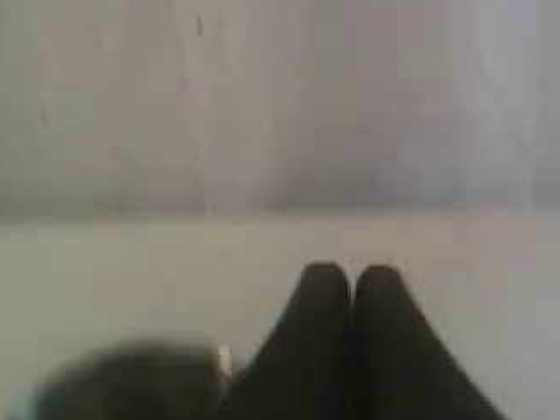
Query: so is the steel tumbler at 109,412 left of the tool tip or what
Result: Yes
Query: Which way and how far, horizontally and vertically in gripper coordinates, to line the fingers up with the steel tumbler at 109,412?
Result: It's 101 millimetres to the left and 178 millimetres down in the gripper's frame.
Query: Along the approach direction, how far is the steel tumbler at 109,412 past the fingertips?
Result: 210 millimetres ahead.
